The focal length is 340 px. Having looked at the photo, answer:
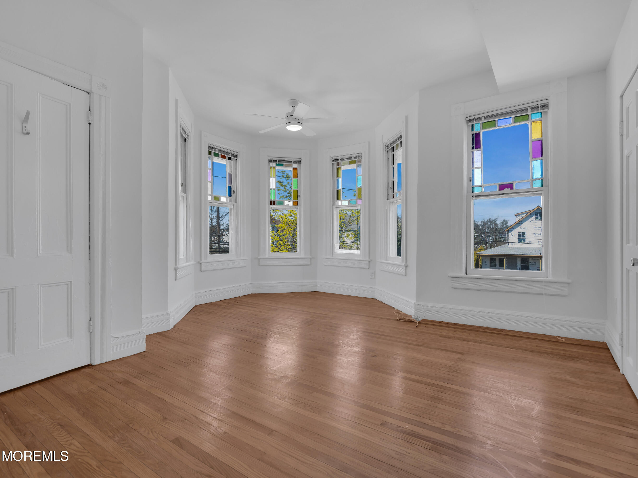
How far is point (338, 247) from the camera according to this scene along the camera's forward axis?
20.5ft

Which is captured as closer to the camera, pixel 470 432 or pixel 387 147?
pixel 470 432

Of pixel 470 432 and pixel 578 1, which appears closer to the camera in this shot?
pixel 470 432

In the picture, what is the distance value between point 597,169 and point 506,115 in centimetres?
108

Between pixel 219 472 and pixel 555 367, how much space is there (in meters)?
2.65

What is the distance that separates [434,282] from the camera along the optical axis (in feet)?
13.7

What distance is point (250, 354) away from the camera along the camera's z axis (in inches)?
118

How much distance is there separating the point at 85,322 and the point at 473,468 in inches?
109

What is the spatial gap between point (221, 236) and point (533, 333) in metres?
4.50

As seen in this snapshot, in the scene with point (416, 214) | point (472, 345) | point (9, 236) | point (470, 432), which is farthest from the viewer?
point (416, 214)

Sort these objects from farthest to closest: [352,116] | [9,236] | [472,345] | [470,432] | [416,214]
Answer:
[352,116]
[416,214]
[472,345]
[9,236]
[470,432]

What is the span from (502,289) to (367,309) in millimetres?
1783

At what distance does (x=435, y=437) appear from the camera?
176cm

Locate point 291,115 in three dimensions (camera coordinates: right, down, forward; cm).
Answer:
(-37, -168, 458)

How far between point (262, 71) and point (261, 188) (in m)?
2.54

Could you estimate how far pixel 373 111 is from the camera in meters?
5.05

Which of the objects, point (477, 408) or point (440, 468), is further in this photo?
point (477, 408)

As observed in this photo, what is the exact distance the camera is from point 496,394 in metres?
2.26

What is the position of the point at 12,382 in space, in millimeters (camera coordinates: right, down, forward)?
(-2039, 956, 2236)

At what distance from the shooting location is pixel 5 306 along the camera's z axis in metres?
2.21

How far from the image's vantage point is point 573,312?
353 cm

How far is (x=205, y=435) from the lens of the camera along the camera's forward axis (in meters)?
1.76

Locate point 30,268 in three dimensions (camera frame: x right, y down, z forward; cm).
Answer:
(-199, 21, 232)
